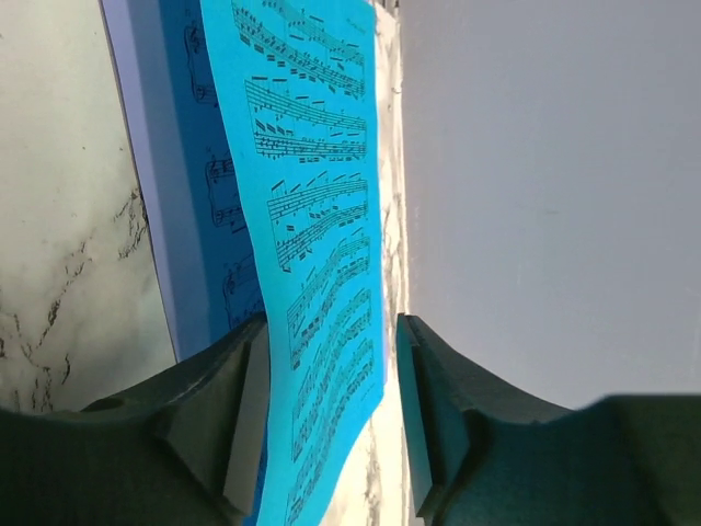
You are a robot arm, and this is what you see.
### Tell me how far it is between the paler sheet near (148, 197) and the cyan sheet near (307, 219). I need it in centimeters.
Approximately 8.8 cm.

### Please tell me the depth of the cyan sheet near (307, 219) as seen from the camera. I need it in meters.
Approximately 0.214 m.

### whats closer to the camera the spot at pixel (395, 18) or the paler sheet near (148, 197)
The paler sheet near (148, 197).

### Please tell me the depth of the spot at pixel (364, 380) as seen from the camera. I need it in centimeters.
Approximately 31.5 cm.

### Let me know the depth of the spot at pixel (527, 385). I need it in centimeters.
Approximately 40.6 cm.

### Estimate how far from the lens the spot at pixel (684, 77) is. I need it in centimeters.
Approximately 31.2 cm.

